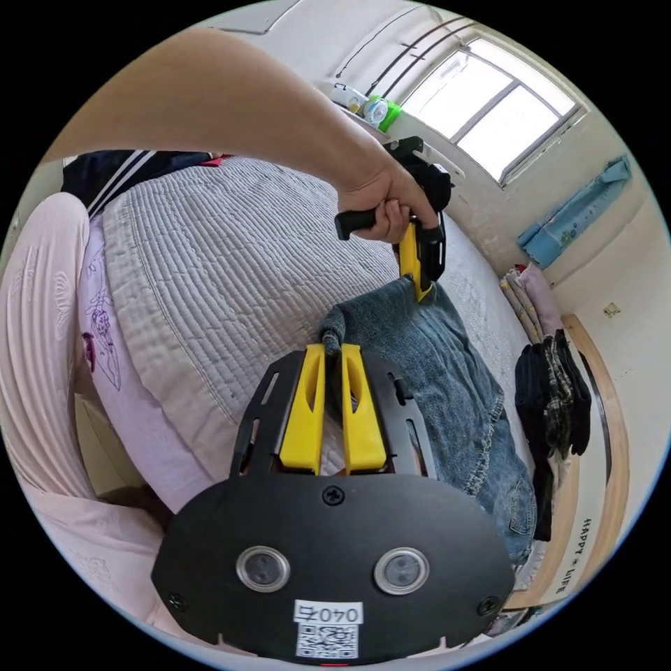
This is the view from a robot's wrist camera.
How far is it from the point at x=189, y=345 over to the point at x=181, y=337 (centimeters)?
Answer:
Roughly 1.1 centimeters in a straight line.
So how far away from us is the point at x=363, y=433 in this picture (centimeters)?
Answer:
Depth: 6.8 centimeters.
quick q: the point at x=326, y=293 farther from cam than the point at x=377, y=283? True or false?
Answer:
False
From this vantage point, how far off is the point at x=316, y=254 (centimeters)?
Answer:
Close to 26.1 centimeters.
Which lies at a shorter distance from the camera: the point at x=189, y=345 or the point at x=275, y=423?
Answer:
The point at x=275, y=423, I think.
